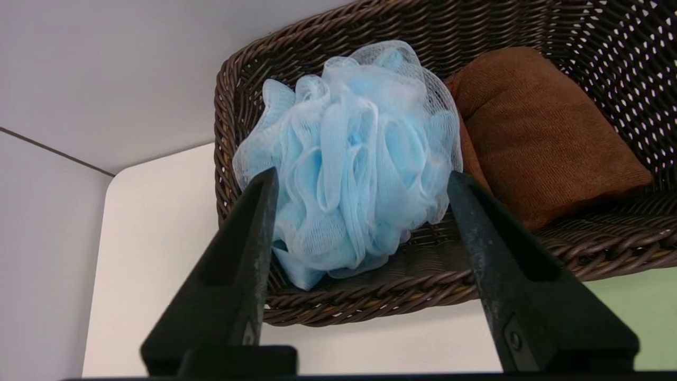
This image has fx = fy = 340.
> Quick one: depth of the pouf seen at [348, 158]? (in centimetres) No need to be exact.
17
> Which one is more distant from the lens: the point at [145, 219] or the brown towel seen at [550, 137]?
point at [145, 219]
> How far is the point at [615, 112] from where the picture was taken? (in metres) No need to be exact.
0.23
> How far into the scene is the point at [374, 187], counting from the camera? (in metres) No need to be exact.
0.18
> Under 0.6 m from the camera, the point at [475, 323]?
yes
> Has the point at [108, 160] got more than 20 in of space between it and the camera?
no
